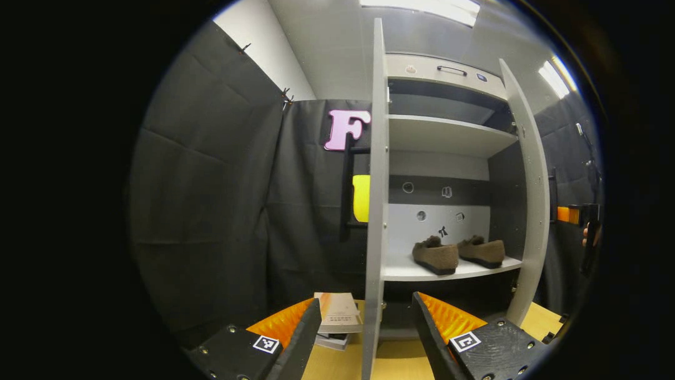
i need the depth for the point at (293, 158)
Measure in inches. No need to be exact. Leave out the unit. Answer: 51
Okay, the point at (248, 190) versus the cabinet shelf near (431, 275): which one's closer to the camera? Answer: cabinet shelf near (431, 275)
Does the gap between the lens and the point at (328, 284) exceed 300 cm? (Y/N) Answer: N
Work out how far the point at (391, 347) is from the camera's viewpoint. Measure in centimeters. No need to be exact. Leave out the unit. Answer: 40
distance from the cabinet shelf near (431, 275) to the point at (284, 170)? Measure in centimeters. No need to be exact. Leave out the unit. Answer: 113
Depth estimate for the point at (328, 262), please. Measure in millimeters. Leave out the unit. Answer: 1173
